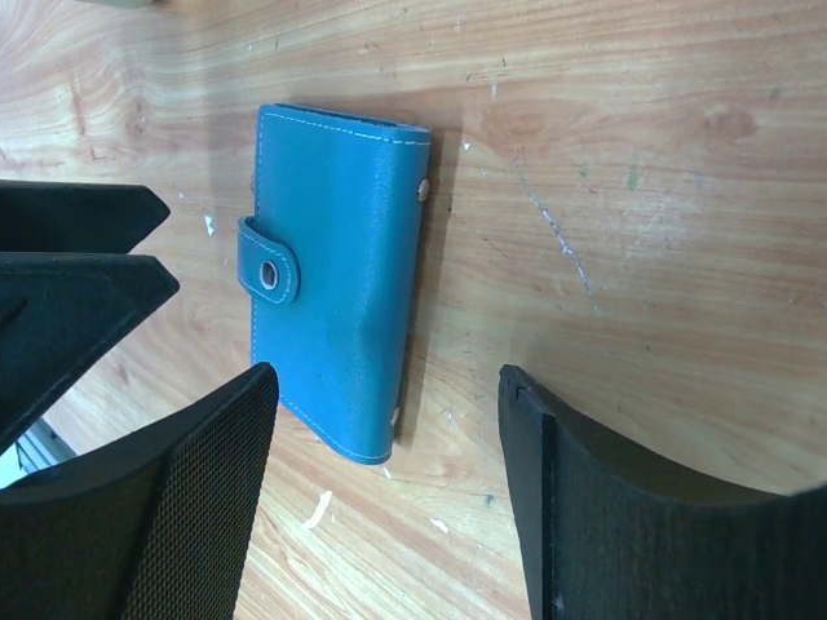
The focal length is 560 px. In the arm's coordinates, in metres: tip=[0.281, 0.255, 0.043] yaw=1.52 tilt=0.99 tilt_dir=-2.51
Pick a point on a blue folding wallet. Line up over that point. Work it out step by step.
Blue folding wallet: pixel (328, 235)
Spot straight below the gripper: (449, 361)
Offset right in the picture ~ -0.030 m
Offset up in the picture ~ 0.038 m
Picture right, in the arm's axes = (cos(yaw), sin(yaw)) = (cos(1.52), sin(1.52)) = (0.051, 0.999)
Picture up, in the arm's axes = (-sin(yaw), cos(yaw)) = (-0.999, 0.051)
Move = offset right * picture right + offset up * picture up = -0.030 * (0.051, 0.999) + 0.038 * (-0.999, 0.051) = (-0.039, -0.028) m
Target = tip + move = (0.281, 0.255) + (-0.039, -0.028) = (0.242, 0.227) m
Length of the move = sqrt((-0.039)**2 + (-0.028)**2) = 0.048 m
Lined up before moving (within 0.02 m)? 0.048 >= 0.02, so no
